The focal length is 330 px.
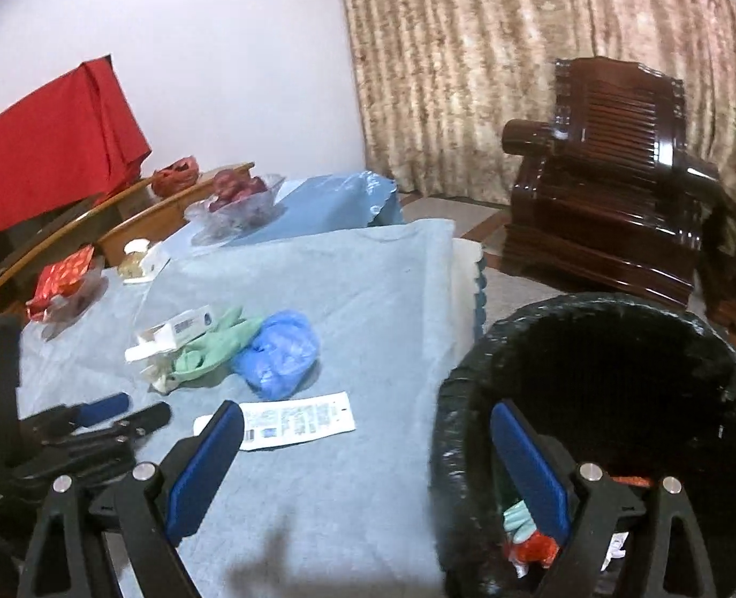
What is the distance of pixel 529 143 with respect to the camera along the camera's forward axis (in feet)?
3.18

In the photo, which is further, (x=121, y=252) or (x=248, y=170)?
(x=248, y=170)

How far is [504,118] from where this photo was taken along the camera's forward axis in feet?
5.39

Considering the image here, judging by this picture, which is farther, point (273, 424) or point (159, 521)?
point (273, 424)

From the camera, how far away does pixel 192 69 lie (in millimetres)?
1327

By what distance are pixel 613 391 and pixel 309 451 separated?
32.9 cm

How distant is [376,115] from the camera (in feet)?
7.29

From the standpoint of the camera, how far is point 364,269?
0.44 m

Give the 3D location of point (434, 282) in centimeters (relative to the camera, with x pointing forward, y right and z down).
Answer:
(34.2, 7.0, -1.7)

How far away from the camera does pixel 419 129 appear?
81.25 inches

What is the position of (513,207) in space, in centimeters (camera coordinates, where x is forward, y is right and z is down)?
(113.5, 55.4, -35.5)

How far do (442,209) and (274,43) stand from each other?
1.60 metres

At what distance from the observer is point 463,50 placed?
5.035ft

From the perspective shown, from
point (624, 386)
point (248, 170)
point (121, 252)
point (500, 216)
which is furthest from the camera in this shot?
point (500, 216)

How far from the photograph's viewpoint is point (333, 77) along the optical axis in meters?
2.02

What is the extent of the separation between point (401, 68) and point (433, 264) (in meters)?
2.17

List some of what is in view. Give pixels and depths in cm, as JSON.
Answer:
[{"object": "black bag", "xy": [608, 341], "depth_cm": 27.3}, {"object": "dark wooden armchair", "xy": [619, 170], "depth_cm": 110.2}]

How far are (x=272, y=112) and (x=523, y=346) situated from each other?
2.12m
